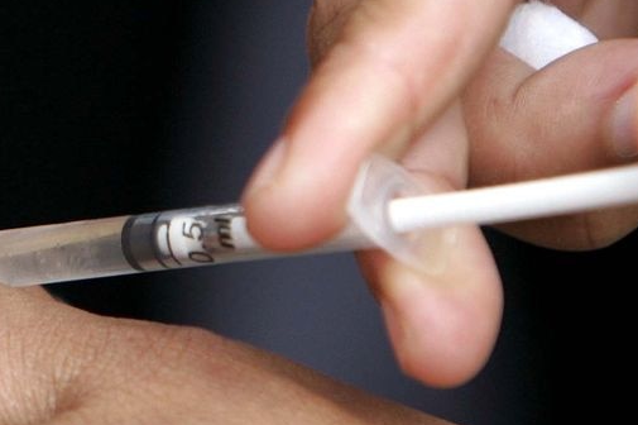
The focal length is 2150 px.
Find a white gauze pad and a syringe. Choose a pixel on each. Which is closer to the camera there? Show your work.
White gauze pad: pixel (542, 34), depth: about 32.1 cm
Syringe: pixel (228, 233), depth: about 28.1 cm
Comparison: 28.1 < 32.1
Closer: syringe
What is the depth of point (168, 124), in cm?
47.6
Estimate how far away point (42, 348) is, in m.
0.279
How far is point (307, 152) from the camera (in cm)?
25.7
